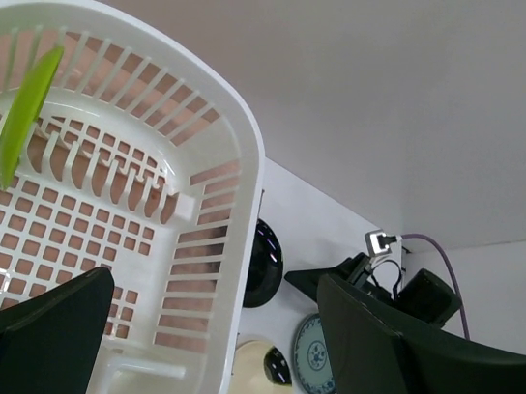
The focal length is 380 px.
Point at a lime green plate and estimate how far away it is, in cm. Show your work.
Position in the image: (31, 96)
Opposite edges: (11, 109), (36, 119)
Size in the image = √((36 − 11)² + (119 − 109)²) = 27 px
Real size ≈ 2.3 cm
Depth = focal length × real size / size in the image = 380 × 2.3 / 27 = 32.4 cm
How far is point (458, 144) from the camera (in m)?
0.564
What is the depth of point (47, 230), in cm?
43.1
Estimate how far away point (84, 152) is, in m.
0.461
